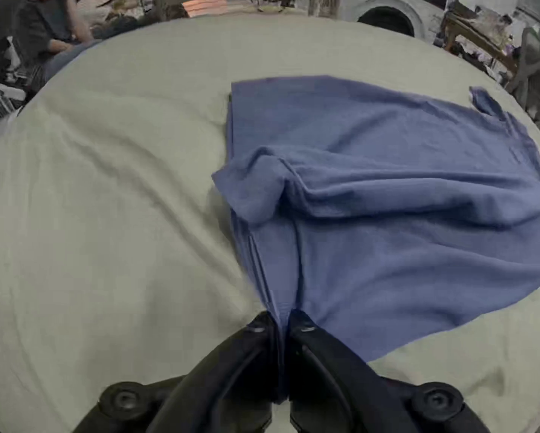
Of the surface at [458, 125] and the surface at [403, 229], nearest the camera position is the surface at [403, 229].
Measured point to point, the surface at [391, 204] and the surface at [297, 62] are 25.2 cm apart.
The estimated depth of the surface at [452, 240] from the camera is 13.6 cm.
